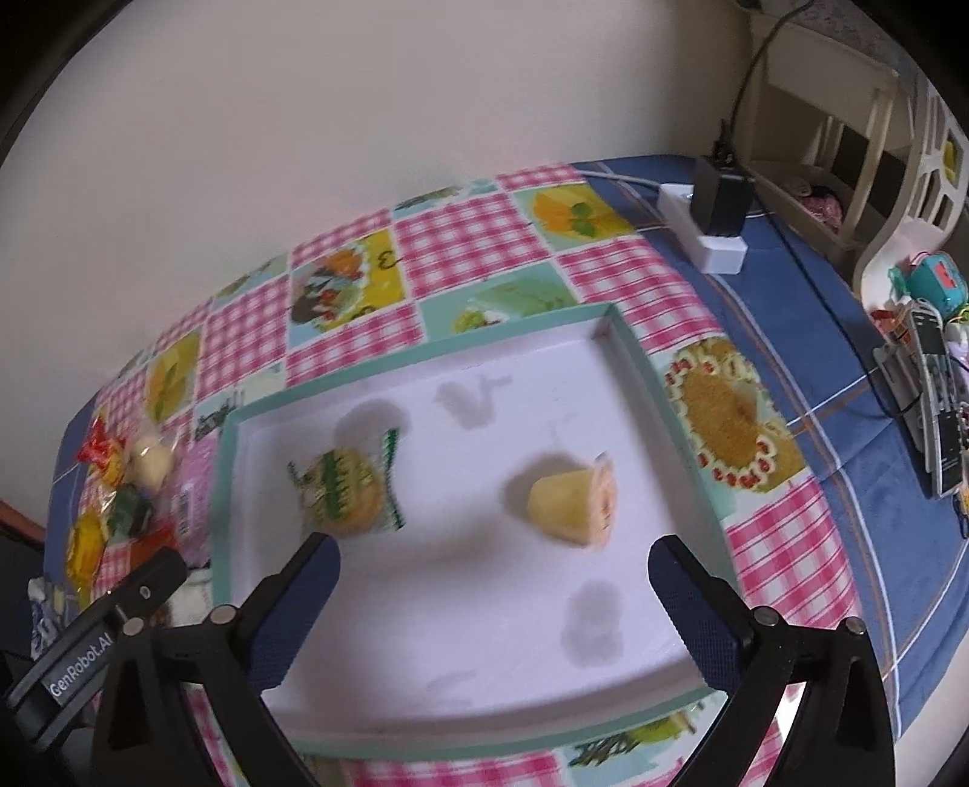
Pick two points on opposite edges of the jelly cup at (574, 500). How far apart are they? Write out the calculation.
Real size: about 4.3 cm
Endpoints: (528, 500), (616, 500)
Size in the image = 616 - 528 = 88 px
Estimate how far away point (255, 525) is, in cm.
21.8
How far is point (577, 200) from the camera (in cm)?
33.1
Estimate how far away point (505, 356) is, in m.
0.245
